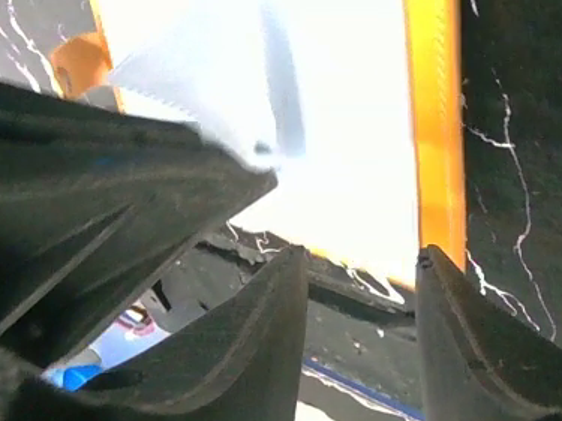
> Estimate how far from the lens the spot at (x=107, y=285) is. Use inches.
7.3 inches
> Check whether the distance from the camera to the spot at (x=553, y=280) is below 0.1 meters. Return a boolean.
false
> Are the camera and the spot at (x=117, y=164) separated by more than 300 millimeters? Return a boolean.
false
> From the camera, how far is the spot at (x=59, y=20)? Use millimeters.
297 millimeters
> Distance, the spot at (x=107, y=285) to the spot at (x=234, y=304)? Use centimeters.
8.8 centimeters
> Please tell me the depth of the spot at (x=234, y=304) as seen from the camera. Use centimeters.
10.6 centimeters
